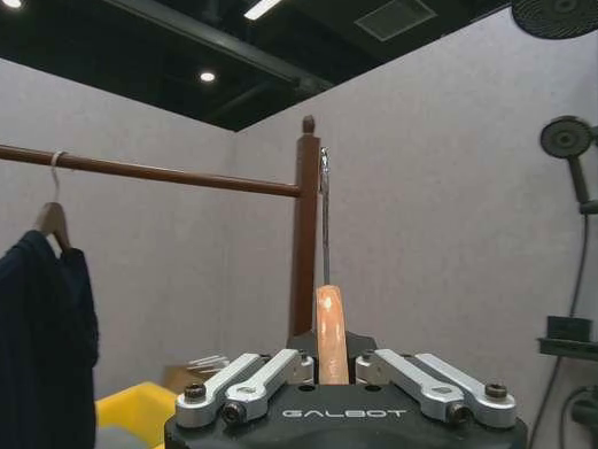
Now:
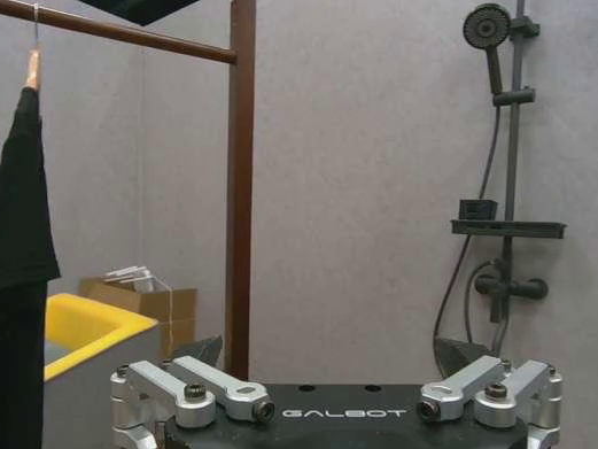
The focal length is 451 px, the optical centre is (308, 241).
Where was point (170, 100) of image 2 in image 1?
[256, 198]
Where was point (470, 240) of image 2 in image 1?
[561, 361]
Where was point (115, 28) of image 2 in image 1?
[189, 174]
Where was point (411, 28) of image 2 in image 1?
[487, 133]
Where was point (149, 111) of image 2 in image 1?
[237, 208]
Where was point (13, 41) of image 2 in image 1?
[126, 153]
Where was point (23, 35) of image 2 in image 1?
[135, 147]
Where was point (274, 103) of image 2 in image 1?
[352, 204]
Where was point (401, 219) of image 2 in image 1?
[482, 329]
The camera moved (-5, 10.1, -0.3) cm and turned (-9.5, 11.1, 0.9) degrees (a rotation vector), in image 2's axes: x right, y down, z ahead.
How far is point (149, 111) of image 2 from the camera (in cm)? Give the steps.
Same point in image 1: (237, 208)
Lens distortion: small
With the camera's turn undone = (237, 208) rotated by (9.5, -11.1, -0.9) degrees = (139, 129)
Parallax in y = 129 - 111 = 18 px
Pixels from centre = 129 - 241 = -112 px
Depth = (focal length * move down - pixels from centre * move ahead) / parallax = (451 * 10.1 - (-112) * (-0.3)) / 18 = (4555.1 - 33.6) / 18 = 4521.5 / 18 = 251.2 cm
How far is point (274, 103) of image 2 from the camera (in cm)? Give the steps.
Same point in image 1: (352, 204)
Lens distortion: small
With the camera's turn undone = (352, 204) rotated by (9.5, -11.1, -0.9) degrees = (263, 127)
Parallax in y = 127 - 103 = 24 px
Pixels from centre = 127 - 241 = -114 px
Depth = (focal length * move down - pixels from centre * move ahead) / parallax = (451 * 10.1 - (-114) * (-0.3)) / 24 = (4555.1 - 34.2) / 24 = 4520.9 / 24 = 188.4 cm
